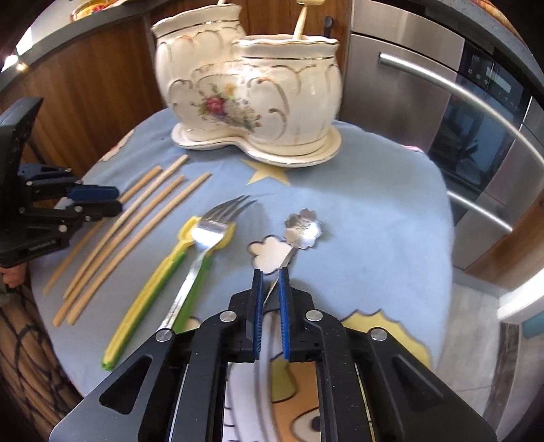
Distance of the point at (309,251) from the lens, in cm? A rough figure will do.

14

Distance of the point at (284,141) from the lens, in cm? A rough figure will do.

16

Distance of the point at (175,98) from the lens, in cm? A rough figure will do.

15

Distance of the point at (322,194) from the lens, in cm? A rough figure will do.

17

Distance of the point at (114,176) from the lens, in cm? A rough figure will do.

19

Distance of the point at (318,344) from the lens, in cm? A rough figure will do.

6

